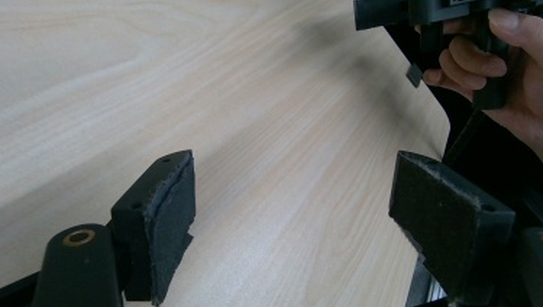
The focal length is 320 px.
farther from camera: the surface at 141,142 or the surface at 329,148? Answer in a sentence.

In terms of distance to the camera, between the surface at 141,142 and the surface at 329,148 the larger belongs to the surface at 329,148.

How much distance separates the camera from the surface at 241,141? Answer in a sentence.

The distance between the camera and the surface at 241,141 comes out to 186 millimetres.

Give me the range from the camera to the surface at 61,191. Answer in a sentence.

From the lens, the surface at 61,191 is about 120 millimetres away.

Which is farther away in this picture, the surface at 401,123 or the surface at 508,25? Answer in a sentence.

When the surface at 401,123 and the surface at 508,25 are compared by camera distance, the farther is the surface at 401,123.

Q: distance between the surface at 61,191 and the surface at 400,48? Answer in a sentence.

The 3D distance between the surface at 61,191 and the surface at 400,48 comes to 439 millimetres.

